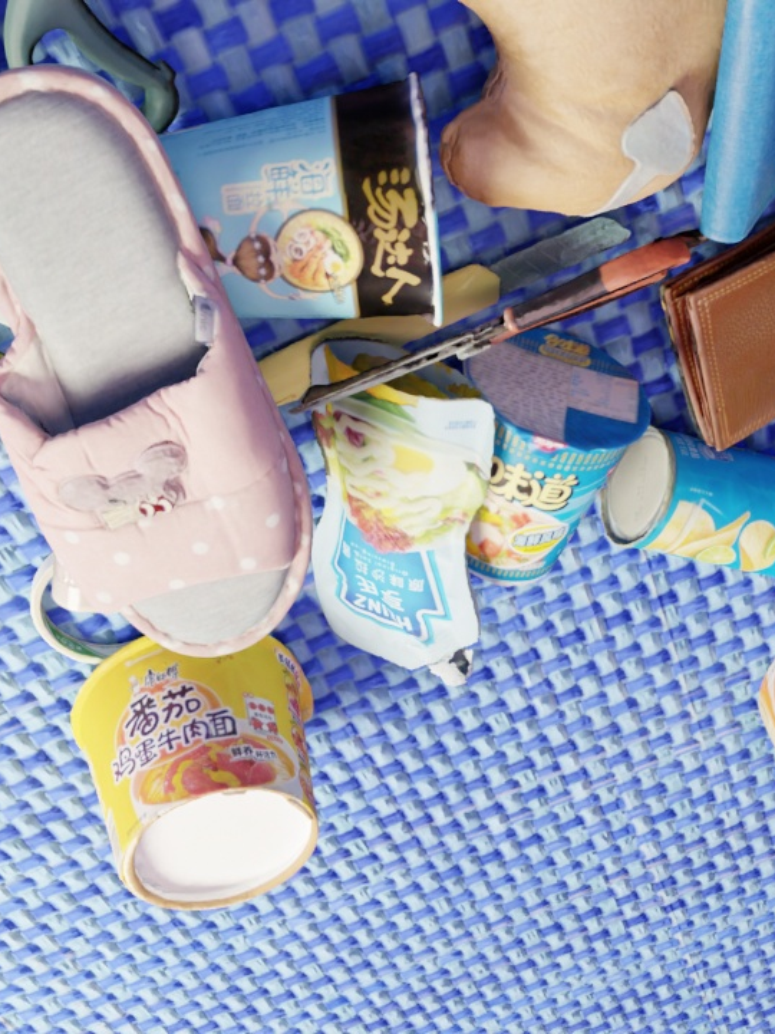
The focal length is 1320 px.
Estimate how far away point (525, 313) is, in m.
0.59
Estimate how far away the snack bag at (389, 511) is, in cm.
68.4
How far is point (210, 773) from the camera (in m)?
0.69
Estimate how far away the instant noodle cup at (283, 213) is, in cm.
57.4
